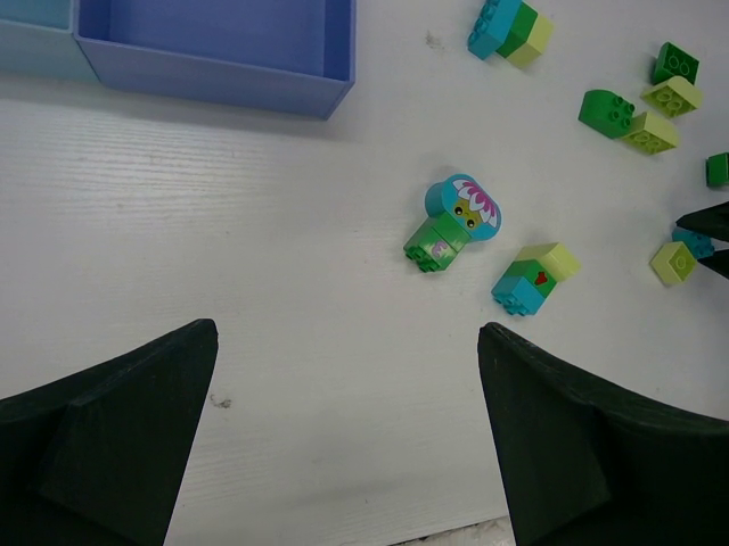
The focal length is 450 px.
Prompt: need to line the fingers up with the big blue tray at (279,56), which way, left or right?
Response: Left.

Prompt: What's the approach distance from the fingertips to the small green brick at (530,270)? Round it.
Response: Approximately 17 cm.

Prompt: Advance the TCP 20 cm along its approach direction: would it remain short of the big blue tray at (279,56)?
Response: Yes.

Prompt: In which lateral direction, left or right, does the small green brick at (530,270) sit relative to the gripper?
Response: Right.

